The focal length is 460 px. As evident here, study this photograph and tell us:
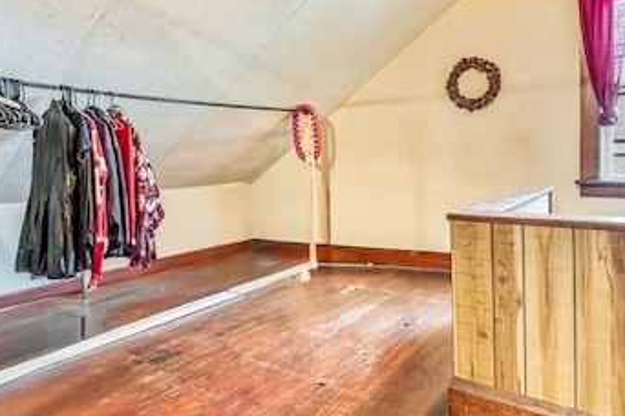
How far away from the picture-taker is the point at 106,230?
7.96 ft

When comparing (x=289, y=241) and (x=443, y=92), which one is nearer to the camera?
(x=443, y=92)

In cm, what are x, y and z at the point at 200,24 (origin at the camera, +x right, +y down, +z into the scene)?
(-70, -114, 268)

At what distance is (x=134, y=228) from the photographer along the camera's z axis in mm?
2582

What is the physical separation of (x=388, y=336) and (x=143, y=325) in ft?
4.85

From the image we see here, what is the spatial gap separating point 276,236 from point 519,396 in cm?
372

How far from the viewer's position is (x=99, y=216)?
237 centimetres

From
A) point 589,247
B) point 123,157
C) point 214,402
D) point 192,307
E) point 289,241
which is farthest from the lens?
point 289,241

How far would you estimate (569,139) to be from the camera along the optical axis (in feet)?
12.3

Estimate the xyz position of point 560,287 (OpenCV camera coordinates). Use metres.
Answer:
(0.86, 0.26, 1.70)

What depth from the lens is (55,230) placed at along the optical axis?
7.44ft

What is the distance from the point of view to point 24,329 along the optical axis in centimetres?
286

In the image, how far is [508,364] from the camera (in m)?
1.84

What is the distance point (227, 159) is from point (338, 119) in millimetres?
1223

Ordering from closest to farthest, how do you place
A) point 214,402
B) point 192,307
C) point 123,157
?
point 214,402 < point 123,157 < point 192,307

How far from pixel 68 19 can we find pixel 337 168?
10.0 feet

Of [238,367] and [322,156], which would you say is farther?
[322,156]

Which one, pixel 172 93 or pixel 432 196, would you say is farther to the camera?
pixel 432 196

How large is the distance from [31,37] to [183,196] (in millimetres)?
2552

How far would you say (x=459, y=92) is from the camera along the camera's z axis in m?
4.11

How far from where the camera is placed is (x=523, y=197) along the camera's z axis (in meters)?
2.42

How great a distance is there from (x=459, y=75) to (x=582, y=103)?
966 mm

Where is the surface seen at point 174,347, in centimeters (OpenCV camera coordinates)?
(-79, 77, 262)
